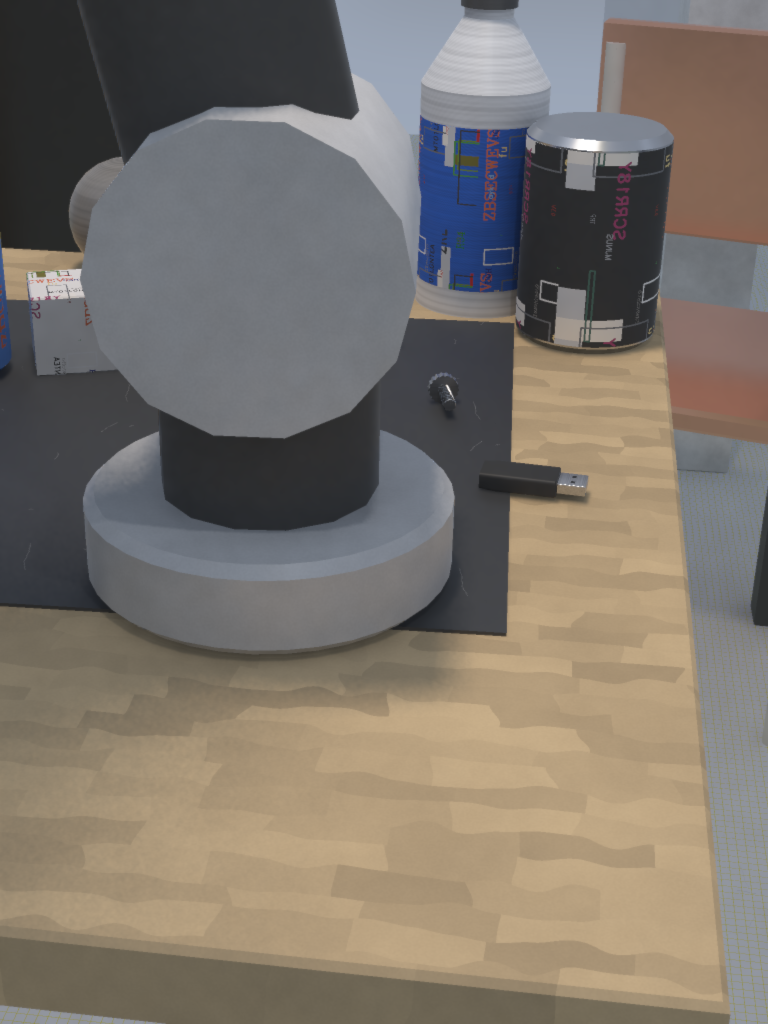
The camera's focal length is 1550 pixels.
So how far away from us is the bottle at <476, 162> in this picture? A rough figure will do.
Roughly 81 cm.
Find the distance between the spot at <307, 294> and the camera. A rough figure will do.
48 cm from the camera.
how far the plug at <530, 479> from the spot at <91, 340>
A rough figure will do.
roughly 24 cm
